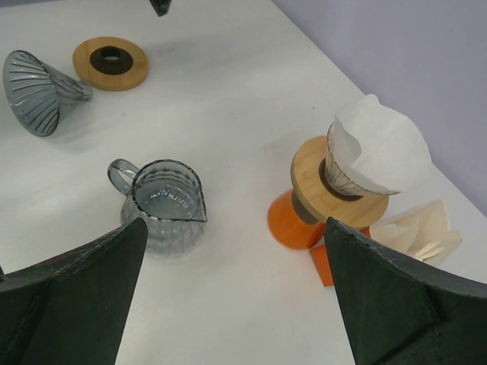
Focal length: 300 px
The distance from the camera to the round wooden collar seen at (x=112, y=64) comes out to 49.6 centimetres.
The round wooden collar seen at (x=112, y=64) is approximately 11.7 centimetres in width.
